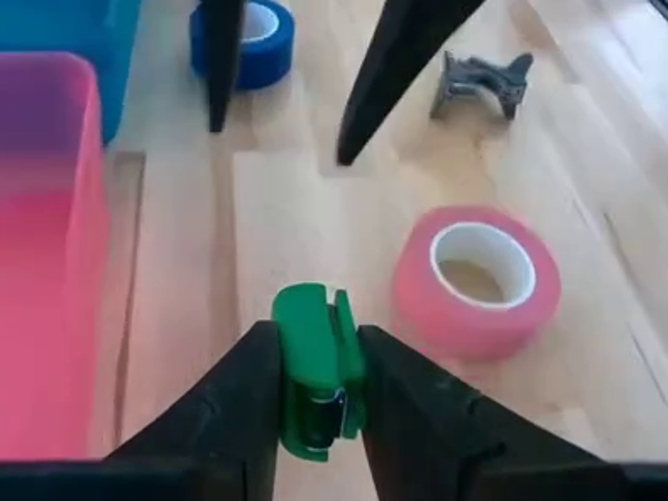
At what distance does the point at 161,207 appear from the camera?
250 millimetres

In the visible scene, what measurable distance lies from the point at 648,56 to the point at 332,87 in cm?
22.1

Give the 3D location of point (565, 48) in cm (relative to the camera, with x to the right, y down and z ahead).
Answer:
(15.1, -13.4, 38.2)

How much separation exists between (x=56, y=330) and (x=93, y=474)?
7.69 inches

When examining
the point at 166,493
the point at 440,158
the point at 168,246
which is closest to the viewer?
the point at 166,493

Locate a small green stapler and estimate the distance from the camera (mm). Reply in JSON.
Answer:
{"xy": [313, 357], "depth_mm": 99}

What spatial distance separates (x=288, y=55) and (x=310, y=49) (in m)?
0.03

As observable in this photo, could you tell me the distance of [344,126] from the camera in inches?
6.24

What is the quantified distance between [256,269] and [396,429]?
0.534 feet

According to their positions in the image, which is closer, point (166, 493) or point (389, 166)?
point (166, 493)

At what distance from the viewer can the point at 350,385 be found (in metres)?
0.09

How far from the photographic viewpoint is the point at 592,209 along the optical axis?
291 millimetres

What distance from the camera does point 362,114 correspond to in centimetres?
15.3

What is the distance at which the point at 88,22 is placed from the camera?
0.33 metres

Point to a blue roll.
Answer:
(249, 36)

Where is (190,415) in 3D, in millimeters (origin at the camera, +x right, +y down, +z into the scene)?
(-18, 21, 67)

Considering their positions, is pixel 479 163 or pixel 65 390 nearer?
pixel 65 390

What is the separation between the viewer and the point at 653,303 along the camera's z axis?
259 millimetres

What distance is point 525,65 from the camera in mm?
333
